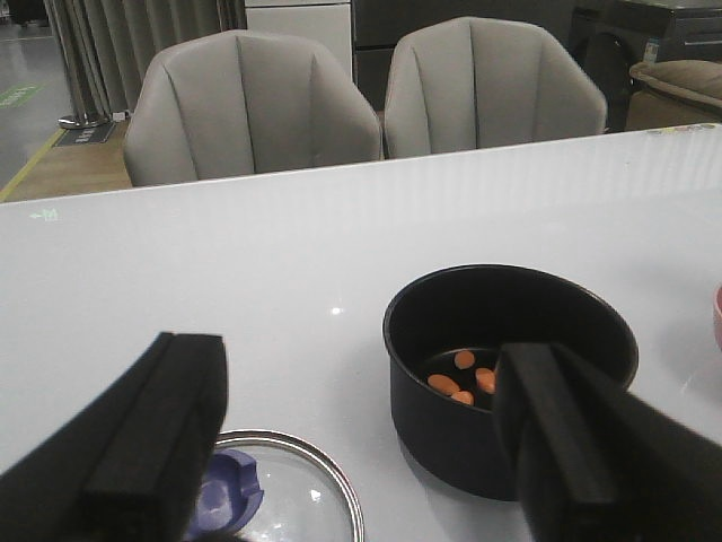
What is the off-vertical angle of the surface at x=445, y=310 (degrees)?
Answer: 3
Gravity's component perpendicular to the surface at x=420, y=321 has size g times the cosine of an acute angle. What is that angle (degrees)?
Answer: 88
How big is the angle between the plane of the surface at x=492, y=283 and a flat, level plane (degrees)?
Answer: 86
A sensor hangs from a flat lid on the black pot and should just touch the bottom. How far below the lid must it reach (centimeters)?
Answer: 8.7
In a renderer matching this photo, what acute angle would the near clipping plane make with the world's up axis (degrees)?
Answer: 32
